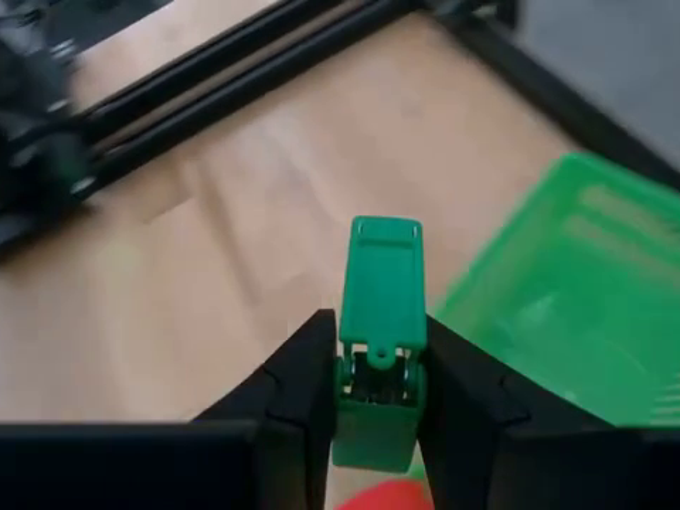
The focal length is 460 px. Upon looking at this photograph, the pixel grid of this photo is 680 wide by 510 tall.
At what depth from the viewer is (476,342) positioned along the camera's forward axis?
0.257 m

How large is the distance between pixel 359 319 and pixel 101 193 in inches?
13.78

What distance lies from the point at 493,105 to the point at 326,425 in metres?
0.303

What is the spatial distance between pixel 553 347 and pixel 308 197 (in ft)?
0.598

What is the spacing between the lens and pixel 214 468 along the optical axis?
3.3cm

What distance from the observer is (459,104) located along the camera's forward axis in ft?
1.098

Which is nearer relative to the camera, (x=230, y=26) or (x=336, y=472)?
(x=336, y=472)

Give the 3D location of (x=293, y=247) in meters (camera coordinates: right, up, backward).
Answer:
(-0.031, 0.005, -0.310)

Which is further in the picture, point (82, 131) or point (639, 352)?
point (82, 131)

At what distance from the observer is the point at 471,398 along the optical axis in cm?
6.6

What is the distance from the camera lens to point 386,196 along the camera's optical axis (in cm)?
31.3

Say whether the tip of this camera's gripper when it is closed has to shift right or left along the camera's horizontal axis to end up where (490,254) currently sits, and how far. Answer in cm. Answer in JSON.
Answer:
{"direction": "right", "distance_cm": 6.4}

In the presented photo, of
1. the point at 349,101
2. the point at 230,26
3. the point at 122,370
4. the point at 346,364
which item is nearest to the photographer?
the point at 346,364

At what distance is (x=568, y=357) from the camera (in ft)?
0.805

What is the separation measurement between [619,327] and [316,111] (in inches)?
10.01

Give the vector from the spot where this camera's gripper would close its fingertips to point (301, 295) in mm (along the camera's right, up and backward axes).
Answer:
(-34, -7, -184)

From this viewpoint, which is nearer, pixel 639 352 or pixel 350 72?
pixel 639 352

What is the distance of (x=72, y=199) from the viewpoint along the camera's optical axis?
0.347 meters

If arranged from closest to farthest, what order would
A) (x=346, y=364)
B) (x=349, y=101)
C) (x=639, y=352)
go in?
1. (x=346, y=364)
2. (x=639, y=352)
3. (x=349, y=101)

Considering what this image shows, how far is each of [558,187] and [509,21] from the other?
0.183m

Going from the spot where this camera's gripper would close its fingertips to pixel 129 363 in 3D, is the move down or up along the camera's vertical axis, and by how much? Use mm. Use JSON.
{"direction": "down", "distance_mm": 52}

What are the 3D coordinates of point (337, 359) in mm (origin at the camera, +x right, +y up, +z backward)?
(0, -20, -89)

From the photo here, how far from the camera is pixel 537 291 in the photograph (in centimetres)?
26.2

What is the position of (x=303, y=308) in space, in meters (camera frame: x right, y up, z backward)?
(-0.023, -0.033, -0.289)

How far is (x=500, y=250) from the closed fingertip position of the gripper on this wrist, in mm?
142

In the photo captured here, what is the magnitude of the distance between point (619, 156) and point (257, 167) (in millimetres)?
241

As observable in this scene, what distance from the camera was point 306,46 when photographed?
1.228 feet
